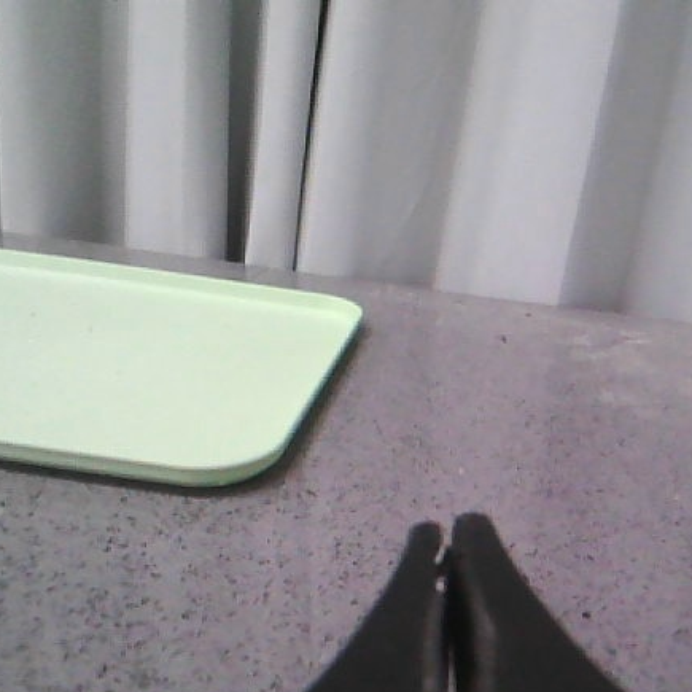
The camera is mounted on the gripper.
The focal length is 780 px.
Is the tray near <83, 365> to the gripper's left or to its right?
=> Left, no doubt.
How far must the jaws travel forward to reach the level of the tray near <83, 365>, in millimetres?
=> 299 millimetres along the approach axis.
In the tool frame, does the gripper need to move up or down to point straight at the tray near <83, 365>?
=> Move down.
